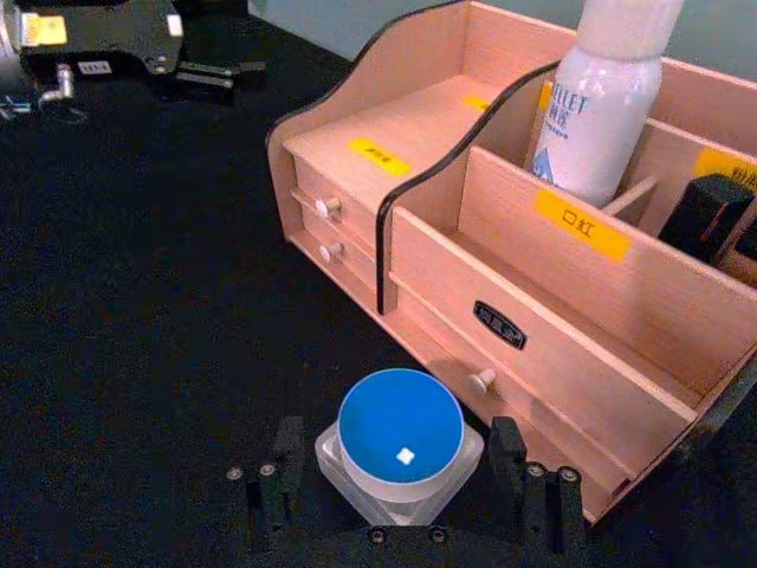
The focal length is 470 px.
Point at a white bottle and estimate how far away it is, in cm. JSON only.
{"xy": [608, 79], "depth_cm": 19.4}
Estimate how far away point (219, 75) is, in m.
0.309
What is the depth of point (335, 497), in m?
0.229
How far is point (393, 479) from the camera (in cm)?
18.2
